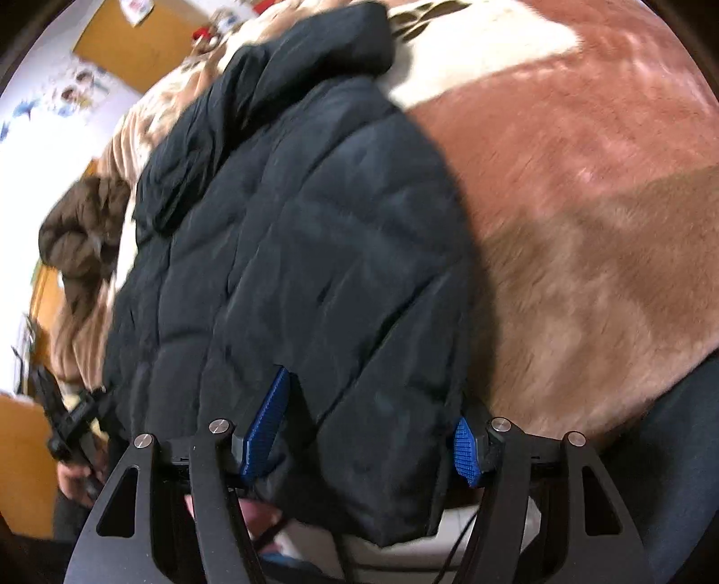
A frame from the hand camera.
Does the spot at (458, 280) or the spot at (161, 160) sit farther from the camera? spot at (161, 160)
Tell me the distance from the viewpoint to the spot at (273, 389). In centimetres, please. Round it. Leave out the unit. 9
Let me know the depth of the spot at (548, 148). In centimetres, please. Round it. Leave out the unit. 10
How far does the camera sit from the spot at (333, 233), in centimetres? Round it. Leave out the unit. 11
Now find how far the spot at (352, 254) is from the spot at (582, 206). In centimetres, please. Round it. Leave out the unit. 11
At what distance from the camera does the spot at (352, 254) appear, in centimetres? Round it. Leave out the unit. 10
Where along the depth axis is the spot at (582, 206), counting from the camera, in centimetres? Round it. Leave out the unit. 9
